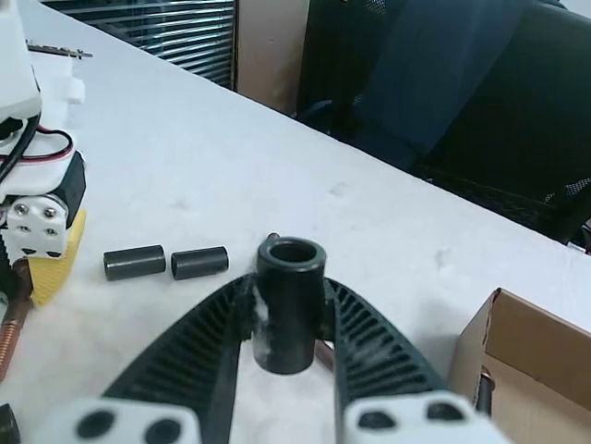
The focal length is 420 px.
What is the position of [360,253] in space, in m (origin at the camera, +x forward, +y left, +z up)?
(0.322, -0.043, -0.024)

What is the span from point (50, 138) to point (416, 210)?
302mm

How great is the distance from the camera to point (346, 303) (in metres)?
0.119

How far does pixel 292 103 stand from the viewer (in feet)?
4.619

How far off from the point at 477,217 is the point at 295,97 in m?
1.117

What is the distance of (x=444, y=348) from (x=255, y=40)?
3.277ft

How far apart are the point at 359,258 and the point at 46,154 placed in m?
0.214

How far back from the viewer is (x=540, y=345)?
25.3 centimetres

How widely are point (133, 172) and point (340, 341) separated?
0.283 meters

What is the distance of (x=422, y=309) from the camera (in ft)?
0.958

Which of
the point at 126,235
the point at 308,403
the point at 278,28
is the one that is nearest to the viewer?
the point at 308,403

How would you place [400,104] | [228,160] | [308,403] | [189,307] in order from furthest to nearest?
[400,104] → [228,160] → [189,307] → [308,403]

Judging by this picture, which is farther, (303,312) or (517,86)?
(517,86)

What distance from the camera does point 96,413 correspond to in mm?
75

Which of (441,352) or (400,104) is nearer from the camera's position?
(441,352)

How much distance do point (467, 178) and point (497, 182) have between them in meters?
0.039

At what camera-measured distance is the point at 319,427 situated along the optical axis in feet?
0.689

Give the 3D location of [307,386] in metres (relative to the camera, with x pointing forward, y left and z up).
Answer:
(0.226, -0.002, -0.088)

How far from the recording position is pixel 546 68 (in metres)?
0.458

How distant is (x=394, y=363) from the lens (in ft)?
0.303

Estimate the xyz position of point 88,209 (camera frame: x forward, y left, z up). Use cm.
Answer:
(28.9, 14.9, 0.9)

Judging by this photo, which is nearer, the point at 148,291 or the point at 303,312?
the point at 303,312

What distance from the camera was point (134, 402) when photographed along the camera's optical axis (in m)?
0.079
